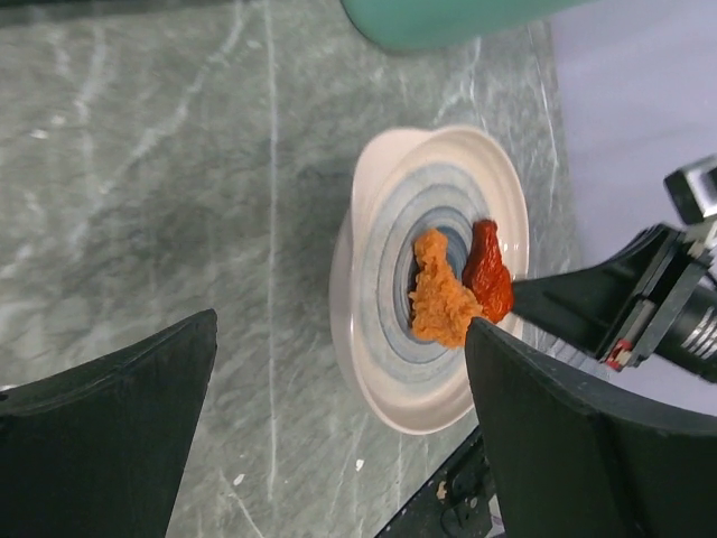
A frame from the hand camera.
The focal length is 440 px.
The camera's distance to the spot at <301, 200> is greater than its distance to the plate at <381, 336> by 1.9 inches.
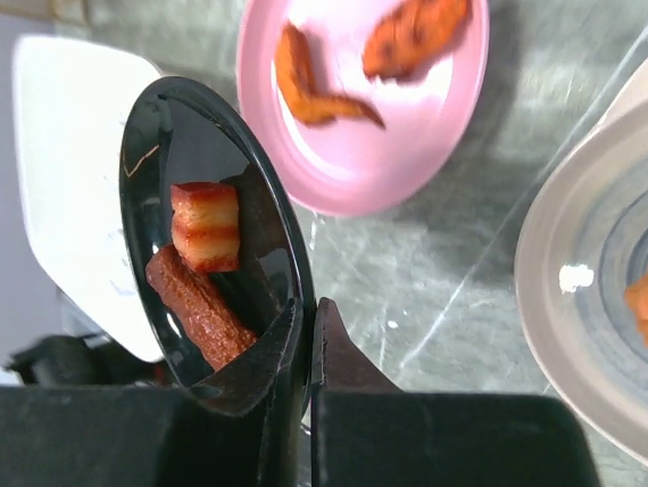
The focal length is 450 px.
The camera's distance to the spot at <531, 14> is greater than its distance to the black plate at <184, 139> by 2.1 inches.
